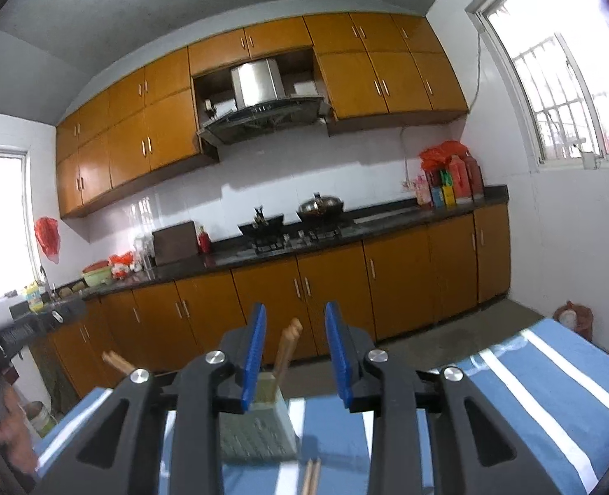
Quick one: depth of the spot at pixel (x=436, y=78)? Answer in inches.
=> Around 55.6in.
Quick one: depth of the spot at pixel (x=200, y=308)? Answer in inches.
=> Around 55.6in.
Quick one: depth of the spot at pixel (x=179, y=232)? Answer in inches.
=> Around 73.3in.
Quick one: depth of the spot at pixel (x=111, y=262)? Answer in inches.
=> Around 70.2in.
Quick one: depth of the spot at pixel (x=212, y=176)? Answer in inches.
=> Around 73.1in.
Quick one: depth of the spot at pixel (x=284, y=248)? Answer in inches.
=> Around 55.5in.
